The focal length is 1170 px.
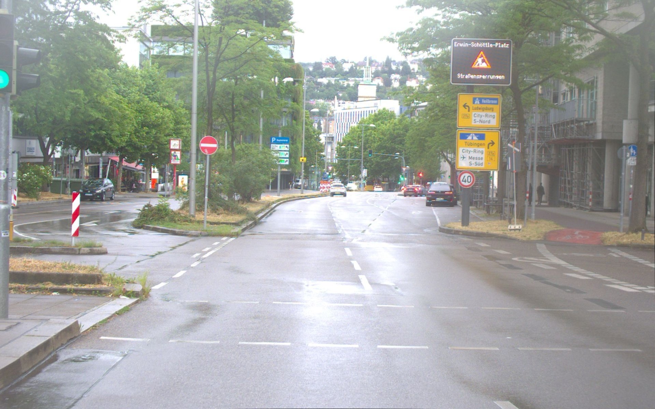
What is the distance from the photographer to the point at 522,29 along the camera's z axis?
4021 cm

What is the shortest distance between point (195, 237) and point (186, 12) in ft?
46.4

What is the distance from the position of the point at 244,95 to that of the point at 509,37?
17.9 metres

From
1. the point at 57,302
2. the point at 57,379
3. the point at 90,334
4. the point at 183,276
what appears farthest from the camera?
the point at 183,276

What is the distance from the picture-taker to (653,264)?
87.6ft

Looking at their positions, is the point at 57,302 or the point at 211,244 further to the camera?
the point at 211,244

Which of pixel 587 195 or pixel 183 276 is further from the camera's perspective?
pixel 587 195

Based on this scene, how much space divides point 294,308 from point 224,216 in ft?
95.8

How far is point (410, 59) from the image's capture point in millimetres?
40944

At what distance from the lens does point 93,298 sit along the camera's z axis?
50.7 ft

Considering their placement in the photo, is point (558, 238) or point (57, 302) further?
point (558, 238)

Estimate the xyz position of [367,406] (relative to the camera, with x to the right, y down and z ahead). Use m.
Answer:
(0.31, 1.49, 8.49)

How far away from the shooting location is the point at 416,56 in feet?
142

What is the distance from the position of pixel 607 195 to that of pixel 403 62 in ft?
110

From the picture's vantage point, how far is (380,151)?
4135cm

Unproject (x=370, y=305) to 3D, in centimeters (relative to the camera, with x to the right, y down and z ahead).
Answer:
(61, 140, 1577)

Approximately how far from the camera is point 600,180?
218ft

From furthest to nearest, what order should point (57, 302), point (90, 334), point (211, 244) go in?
point (211, 244)
point (57, 302)
point (90, 334)

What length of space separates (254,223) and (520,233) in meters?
10.5

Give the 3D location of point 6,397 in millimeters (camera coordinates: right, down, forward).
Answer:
(-2364, 1458, 8684)

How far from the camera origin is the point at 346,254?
90.5 feet

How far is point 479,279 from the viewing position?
20.8m

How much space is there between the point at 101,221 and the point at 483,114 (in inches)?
706
